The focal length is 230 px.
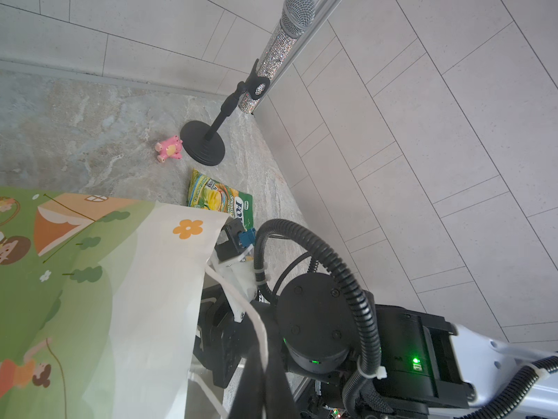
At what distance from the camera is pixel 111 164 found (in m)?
0.405

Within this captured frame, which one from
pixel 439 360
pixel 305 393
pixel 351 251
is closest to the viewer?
pixel 439 360

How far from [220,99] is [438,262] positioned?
74.8 cm

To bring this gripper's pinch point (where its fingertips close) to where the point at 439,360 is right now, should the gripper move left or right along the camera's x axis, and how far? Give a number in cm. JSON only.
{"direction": "right", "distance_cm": 13.6}

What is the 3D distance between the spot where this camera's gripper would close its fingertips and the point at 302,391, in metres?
0.491

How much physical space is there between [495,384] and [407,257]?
1.700 feet

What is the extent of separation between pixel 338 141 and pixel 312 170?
115mm

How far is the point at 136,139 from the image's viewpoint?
18.07 inches

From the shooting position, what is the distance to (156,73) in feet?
1.835

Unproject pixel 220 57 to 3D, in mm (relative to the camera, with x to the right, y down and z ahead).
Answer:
(-159, -376, 632)

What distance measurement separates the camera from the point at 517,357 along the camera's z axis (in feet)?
0.682

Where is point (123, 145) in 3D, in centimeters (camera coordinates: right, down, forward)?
(-30.3, -11.6, 43.7)

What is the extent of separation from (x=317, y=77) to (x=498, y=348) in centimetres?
69.1

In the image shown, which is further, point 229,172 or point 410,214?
point 410,214

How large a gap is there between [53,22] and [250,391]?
587mm

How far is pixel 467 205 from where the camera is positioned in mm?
577

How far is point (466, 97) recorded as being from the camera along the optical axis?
0.545 m

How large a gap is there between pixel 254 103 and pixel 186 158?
0.628 ft

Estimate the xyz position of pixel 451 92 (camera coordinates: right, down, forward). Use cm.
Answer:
(37.5, -23.7, 55.6)

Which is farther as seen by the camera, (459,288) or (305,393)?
(459,288)

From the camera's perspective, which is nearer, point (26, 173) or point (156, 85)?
point (26, 173)

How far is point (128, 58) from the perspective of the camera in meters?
0.493

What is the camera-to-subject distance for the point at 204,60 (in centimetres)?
60.9

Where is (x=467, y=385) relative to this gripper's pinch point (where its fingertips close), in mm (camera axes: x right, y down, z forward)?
(147, 66, 87)

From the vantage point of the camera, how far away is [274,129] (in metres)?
0.825

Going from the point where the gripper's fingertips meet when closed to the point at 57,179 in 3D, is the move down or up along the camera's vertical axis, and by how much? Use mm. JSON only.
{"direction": "up", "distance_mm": 99}

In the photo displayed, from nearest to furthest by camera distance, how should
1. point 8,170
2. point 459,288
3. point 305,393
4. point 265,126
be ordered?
point 8,170 < point 305,393 < point 459,288 < point 265,126
